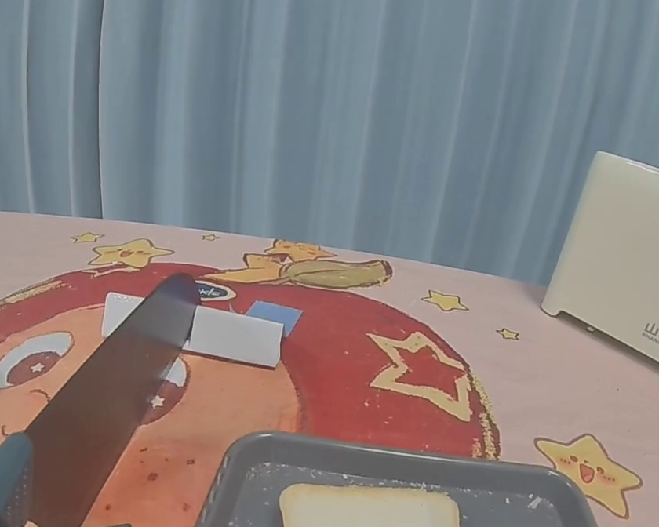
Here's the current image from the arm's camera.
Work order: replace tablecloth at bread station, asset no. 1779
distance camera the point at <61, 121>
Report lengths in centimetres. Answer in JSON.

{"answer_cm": 94.1}

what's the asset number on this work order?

The asset number is 1779.

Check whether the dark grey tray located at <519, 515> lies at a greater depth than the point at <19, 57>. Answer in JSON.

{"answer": false}

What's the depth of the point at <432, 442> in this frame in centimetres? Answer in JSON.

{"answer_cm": 18.8}

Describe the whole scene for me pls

A table is covered with a pink cloth printed with a big cartoon face and smiling yellow stars. A slice of bread sits on a grey tray at the bottom, a long dark blade-like object reaches in from the left, and a cream appliance stands at the right. A pleated blue curtain hangs behind the table.

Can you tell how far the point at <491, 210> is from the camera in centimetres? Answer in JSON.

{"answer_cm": 92.3}

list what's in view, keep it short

Bread slice, grey tray, dark blade-like object, white and blue paper-like pieces, cream appliance, cartoon tablecloth, blue curtain

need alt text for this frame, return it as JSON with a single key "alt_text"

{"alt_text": "Wrist-camera view of a table with a colorful cartoon cloth, a slice of bread on a grey tray, a dark blade-like object and a cream appliance in front of a blue curtain."}

